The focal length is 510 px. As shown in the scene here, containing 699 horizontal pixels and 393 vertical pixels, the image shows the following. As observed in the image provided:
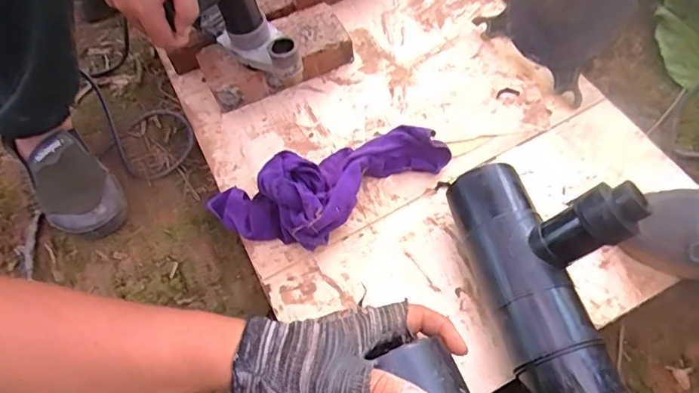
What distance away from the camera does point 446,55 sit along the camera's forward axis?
80.2 centimetres

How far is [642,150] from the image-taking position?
2.184 feet

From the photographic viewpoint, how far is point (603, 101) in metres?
0.714

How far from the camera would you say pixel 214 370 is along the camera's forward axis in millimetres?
332

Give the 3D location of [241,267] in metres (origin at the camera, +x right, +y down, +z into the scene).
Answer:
(-0.146, 0.097, 0.688)

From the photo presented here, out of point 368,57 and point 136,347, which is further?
point 368,57

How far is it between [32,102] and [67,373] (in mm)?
456

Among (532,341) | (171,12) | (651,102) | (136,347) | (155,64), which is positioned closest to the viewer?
(136,347)

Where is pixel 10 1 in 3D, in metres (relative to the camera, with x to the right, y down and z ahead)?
(-0.348, -0.199, 0.519)

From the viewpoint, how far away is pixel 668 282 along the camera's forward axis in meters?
0.588

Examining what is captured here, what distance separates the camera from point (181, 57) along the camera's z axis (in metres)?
0.827

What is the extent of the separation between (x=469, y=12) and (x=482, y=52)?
9.2 cm

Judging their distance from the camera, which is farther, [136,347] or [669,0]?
[669,0]

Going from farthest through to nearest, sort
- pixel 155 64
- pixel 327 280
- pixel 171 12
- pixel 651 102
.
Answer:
pixel 155 64 → pixel 651 102 → pixel 327 280 → pixel 171 12

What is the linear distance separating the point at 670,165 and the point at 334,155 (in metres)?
0.441

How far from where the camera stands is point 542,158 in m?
0.684

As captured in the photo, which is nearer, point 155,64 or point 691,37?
point 691,37

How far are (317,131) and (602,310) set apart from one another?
0.446 m

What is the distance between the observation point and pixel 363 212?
2.227ft

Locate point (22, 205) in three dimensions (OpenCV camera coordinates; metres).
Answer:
(-0.500, 0.013, 0.774)

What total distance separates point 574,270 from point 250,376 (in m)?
0.425

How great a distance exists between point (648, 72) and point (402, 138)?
0.375 meters

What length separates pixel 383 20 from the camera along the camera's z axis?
2.834 ft
